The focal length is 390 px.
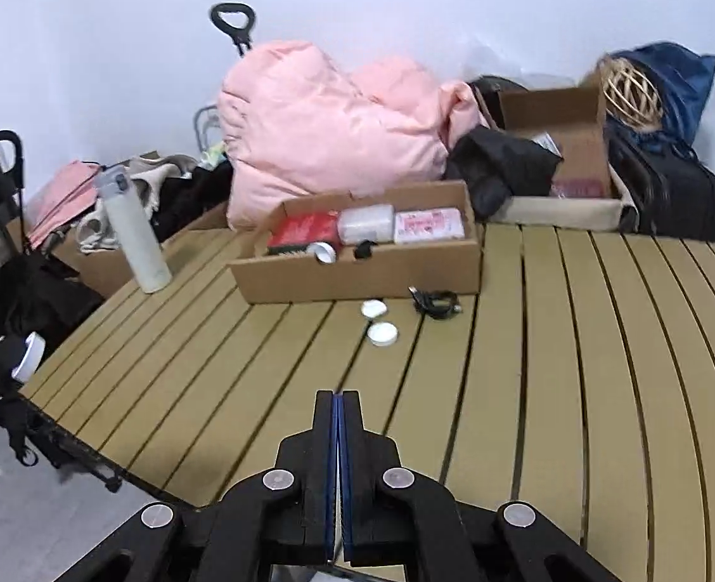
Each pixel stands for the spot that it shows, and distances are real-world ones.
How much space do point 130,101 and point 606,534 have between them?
1756 millimetres

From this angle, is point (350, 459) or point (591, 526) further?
point (591, 526)

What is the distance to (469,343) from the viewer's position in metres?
0.394

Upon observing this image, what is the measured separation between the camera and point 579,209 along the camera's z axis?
0.568 meters

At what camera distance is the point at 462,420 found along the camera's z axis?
0.316 meters

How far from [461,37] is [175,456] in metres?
1.089

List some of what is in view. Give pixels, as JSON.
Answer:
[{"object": "black cable", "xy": [435, 303]}]

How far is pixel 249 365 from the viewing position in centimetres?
42.4

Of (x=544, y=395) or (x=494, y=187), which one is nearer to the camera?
(x=544, y=395)

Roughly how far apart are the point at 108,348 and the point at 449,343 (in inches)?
19.01

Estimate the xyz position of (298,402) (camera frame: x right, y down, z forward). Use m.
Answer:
(-0.057, 0.108, 0.365)

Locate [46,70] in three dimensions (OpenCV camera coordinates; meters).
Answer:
(-1.396, -1.028, 1.137)

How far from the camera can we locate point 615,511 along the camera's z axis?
21.0cm

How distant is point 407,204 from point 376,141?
0.114 metres

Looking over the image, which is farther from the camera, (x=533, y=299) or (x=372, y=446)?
(x=533, y=299)

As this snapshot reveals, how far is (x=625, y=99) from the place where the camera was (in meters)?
0.692

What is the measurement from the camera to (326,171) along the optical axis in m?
0.619

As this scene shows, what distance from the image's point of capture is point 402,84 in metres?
0.860
